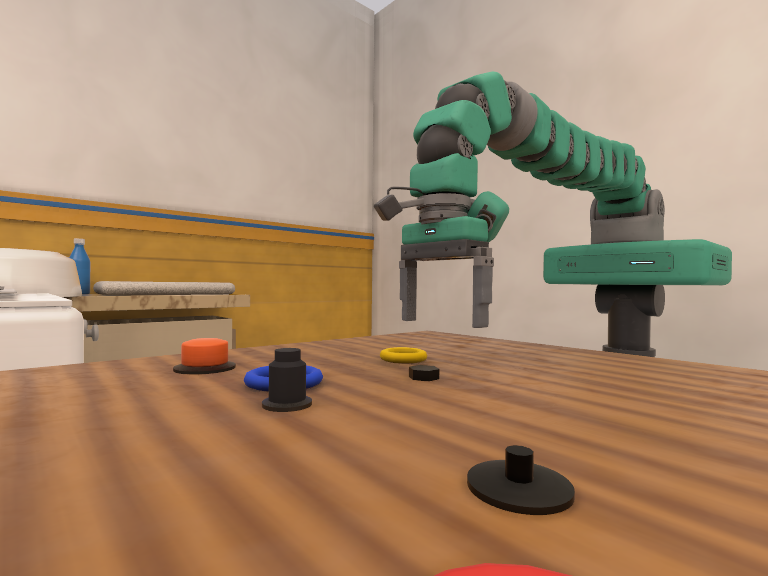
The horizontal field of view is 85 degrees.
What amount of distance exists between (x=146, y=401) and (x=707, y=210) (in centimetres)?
167.0

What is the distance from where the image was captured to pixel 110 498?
0.232m

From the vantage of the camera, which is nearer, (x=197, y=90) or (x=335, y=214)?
(x=197, y=90)

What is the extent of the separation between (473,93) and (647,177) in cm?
129.9

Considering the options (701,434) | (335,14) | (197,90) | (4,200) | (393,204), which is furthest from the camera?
(335,14)

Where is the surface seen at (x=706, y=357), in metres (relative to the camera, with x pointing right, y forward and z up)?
(1.065, 1.398, -0.230)

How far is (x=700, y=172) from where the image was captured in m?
1.411

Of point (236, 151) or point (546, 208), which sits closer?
point (546, 208)

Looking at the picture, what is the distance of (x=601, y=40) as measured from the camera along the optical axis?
1.648m

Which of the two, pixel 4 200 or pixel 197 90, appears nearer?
pixel 4 200

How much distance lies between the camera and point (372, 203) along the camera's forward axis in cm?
267.7

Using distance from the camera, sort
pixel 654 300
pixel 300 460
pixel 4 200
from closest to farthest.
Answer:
pixel 300 460 → pixel 654 300 → pixel 4 200

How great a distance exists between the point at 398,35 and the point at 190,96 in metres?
1.281

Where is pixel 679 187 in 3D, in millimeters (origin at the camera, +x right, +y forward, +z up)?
(1016, 1455, 346)

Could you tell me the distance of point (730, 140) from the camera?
1.353 meters

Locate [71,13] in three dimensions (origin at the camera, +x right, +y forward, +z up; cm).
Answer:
(-121.6, 164.7, 106.8)

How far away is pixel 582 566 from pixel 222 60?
2380mm

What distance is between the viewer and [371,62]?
2655mm

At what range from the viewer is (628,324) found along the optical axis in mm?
1075

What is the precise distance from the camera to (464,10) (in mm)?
2142

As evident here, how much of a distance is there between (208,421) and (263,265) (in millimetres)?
1897

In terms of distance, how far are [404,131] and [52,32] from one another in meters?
1.624

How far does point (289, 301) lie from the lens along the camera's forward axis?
228.9 centimetres
